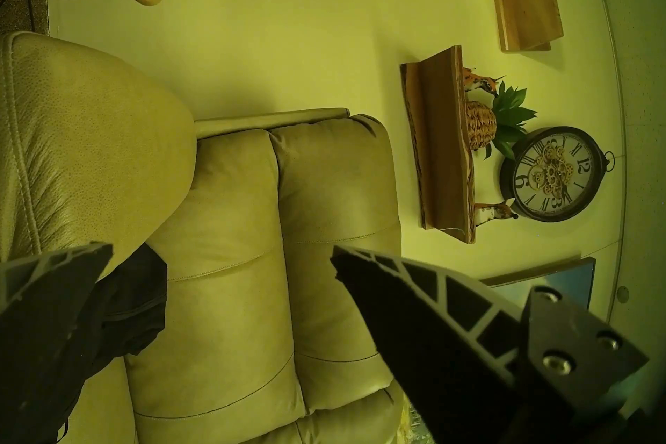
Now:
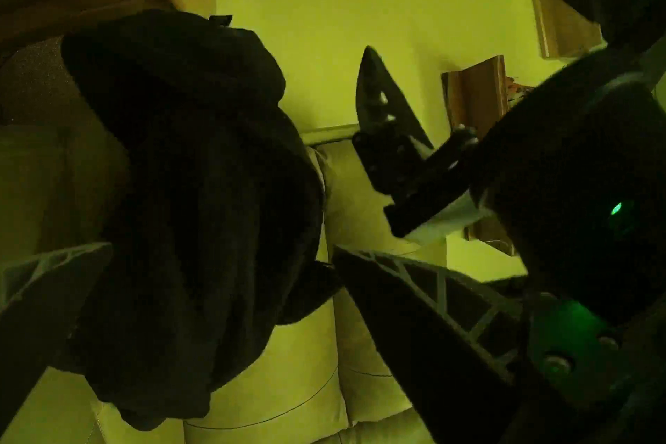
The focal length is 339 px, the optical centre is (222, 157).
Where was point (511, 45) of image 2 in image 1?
[470, 37]
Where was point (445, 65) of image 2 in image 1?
[404, 56]
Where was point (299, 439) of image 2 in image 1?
[255, 428]
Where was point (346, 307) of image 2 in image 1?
[302, 290]
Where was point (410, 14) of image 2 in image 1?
[370, 5]
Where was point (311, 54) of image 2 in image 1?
[272, 42]
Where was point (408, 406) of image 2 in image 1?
[368, 395]
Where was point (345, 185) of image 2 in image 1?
[299, 168]
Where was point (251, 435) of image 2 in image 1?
[205, 424]
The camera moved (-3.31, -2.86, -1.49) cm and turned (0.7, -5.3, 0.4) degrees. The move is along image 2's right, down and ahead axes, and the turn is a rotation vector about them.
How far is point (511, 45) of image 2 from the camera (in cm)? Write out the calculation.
In image 1: (470, 37)
Lens distortion: too large to triangulate
Depth by eye ≈ 108.5 cm
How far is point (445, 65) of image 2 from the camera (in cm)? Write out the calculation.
In image 1: (404, 56)
Lens distortion: too large to triangulate
Depth by eye ≈ 113.2 cm
